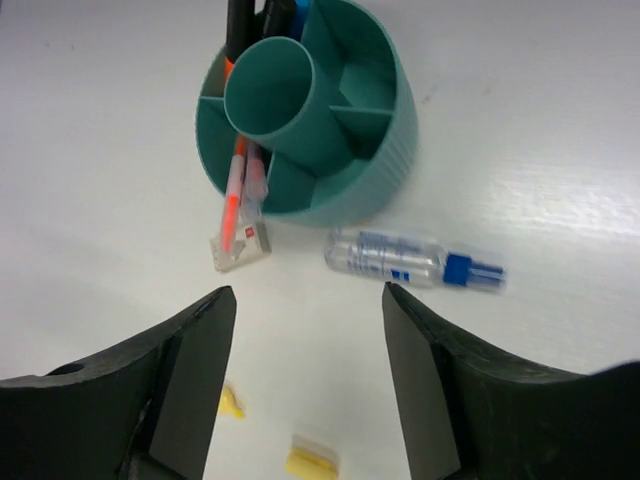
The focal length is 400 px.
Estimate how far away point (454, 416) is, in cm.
6.8
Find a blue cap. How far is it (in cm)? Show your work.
Location: (463, 272)
Opposite edges: (445, 267), (504, 277)
Apparent size = sqrt((504 - 445)^2 + (277 - 267)^2) = 60 px
True size: about 3.9 cm
Depth = focal length * true size / apparent size = 400 * 3.9 / 60 = 26.0 cm
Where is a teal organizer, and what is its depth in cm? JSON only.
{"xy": [325, 100], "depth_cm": 23.2}
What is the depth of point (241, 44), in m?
0.259
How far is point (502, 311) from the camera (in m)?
0.279
